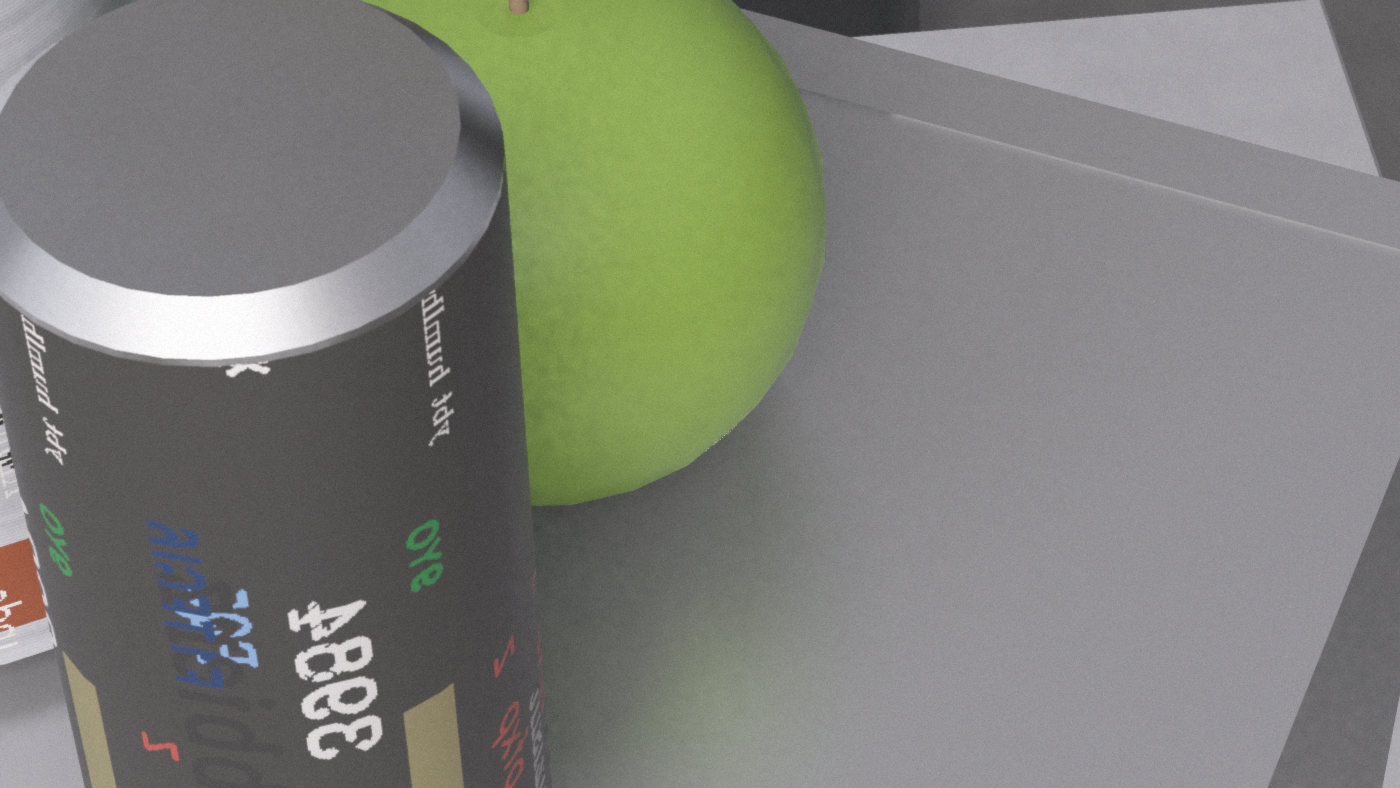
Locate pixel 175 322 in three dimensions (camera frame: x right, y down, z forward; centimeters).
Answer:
(-4.8, -0.7, 34.2)

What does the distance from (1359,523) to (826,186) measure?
9.7cm

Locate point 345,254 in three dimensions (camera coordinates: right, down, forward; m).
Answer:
(-0.033, -0.013, 0.346)

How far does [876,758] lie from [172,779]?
11.3 cm

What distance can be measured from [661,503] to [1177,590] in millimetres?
70

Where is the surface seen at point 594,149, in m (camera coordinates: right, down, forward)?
(-0.013, -0.030, 0.455)

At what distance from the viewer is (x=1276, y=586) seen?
492 mm

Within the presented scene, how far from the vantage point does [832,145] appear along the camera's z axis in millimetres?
553

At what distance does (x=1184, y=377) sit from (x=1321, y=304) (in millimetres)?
25

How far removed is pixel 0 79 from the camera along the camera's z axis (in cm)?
41.6

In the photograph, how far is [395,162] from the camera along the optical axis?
35.4 cm

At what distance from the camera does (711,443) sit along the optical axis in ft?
1.597

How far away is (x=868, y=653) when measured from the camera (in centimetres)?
48.5

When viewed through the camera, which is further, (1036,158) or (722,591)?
(1036,158)

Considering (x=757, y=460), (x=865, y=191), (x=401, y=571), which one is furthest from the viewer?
(x=865, y=191)

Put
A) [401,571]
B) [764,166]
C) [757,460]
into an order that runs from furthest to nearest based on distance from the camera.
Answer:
[757,460], [764,166], [401,571]

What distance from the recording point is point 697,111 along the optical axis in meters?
0.462

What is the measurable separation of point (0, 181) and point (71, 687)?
67 millimetres

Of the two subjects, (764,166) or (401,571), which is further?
(764,166)

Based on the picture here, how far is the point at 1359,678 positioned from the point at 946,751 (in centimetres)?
9.3

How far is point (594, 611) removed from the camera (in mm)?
491

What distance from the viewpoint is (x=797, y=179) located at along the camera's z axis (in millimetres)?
474

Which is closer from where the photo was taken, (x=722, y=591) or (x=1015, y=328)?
(x=722, y=591)
